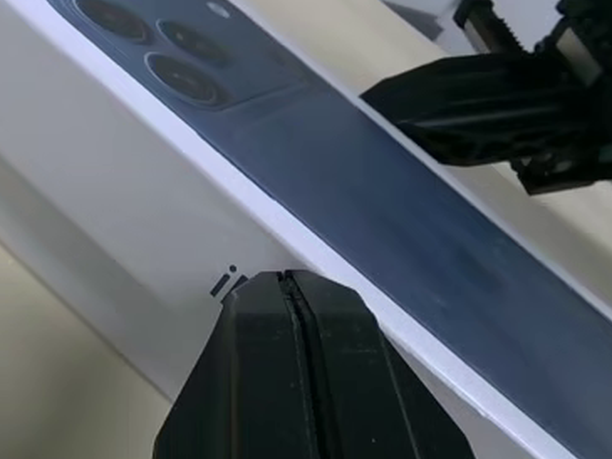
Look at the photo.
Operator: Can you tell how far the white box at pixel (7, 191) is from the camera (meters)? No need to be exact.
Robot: 0.12 m.
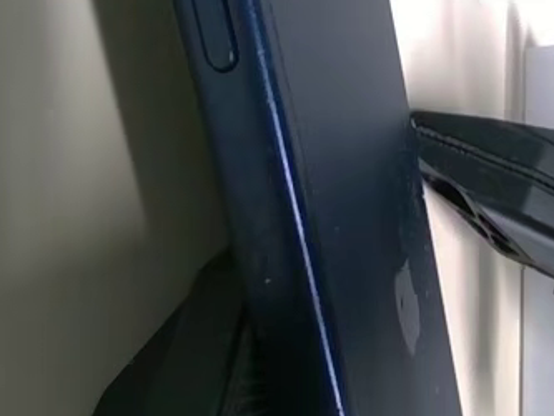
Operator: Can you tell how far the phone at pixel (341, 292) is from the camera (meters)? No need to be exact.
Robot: 0.08 m.
